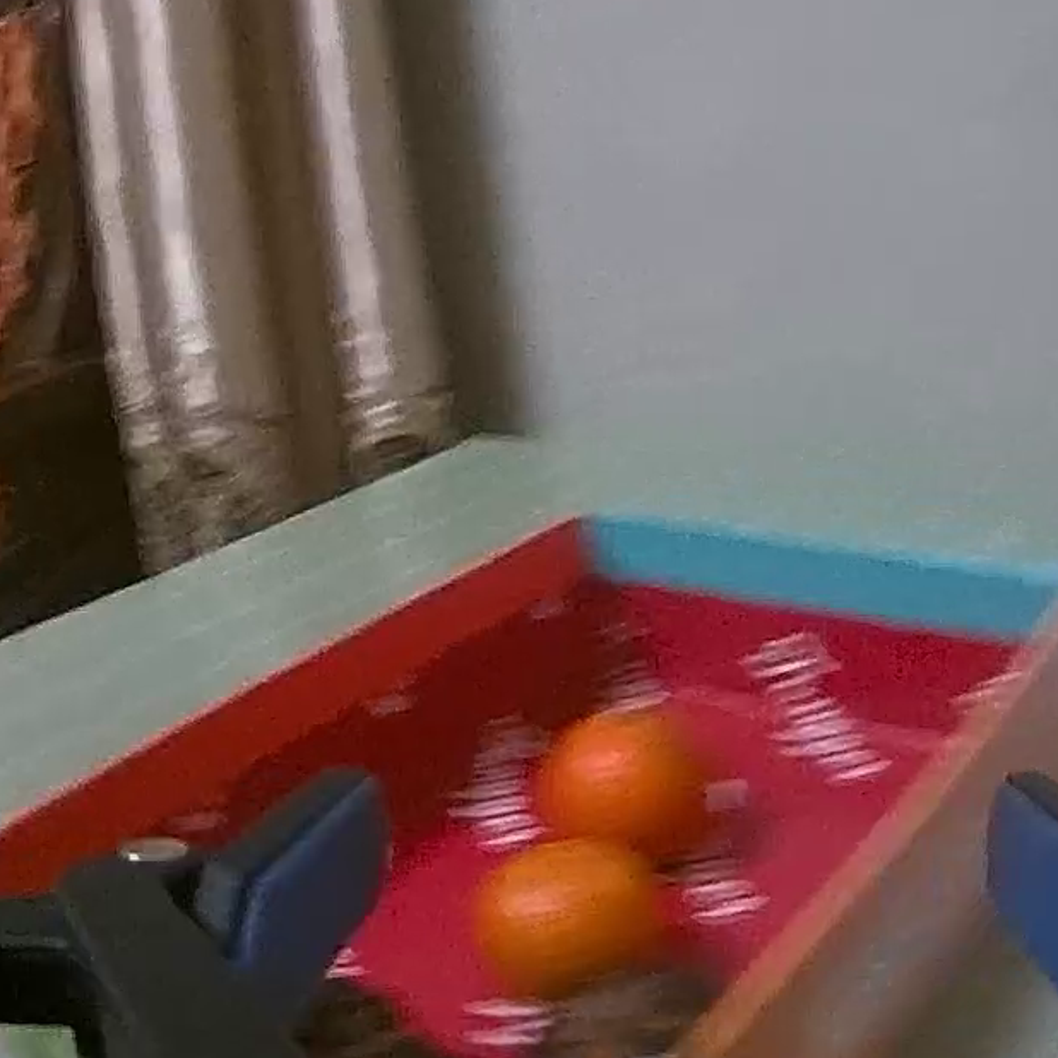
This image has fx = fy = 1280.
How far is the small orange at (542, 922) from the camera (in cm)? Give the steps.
True span ≈ 4.0 cm
Opposite edges: (478, 948), (655, 879)
Apparent span = √((655 − 478)² + (948 − 879)²) = 190 px
Depth = focal length × true span / apparent span = 1280 × 4.0 / 190 = 26.9 cm
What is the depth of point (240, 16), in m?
0.693
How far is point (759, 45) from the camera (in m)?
0.611
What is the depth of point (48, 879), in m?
0.248
